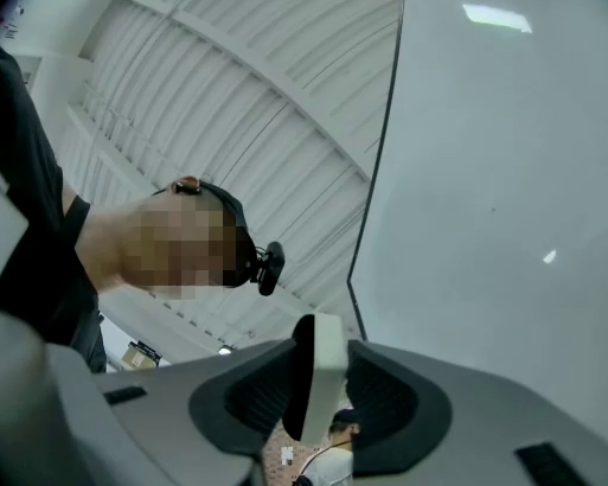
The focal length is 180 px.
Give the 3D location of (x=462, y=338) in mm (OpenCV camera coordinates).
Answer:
(137, 84, 109)

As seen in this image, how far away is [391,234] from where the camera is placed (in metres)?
0.28

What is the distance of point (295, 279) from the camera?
2012mm

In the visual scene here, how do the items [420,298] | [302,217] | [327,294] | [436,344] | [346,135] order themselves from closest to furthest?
[436,344]
[420,298]
[346,135]
[302,217]
[327,294]

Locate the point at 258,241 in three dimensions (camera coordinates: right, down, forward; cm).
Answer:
(-46.7, -1.9, 184.0)

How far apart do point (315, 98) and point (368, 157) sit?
63.5 cm

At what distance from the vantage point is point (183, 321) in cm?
238.8

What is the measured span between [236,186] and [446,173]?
1.72 m

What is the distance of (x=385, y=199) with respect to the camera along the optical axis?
0.32 m

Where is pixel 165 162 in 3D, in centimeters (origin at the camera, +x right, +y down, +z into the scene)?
(-140.4, -80.4, 150.5)

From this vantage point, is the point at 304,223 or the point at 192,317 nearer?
the point at 304,223

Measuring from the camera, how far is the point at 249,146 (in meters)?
1.45

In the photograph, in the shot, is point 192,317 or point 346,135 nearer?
point 346,135

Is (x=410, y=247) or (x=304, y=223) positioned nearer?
(x=410, y=247)

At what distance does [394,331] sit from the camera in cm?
22.4

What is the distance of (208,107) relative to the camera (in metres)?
1.30

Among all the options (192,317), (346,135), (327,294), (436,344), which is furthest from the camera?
(192,317)

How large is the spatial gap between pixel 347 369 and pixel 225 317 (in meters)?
2.68

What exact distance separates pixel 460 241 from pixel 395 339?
6.52 inches

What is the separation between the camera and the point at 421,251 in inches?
7.66

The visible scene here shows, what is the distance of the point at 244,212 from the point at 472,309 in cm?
180.5

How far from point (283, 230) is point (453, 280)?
168.6 centimetres

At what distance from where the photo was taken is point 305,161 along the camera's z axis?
4.940 ft
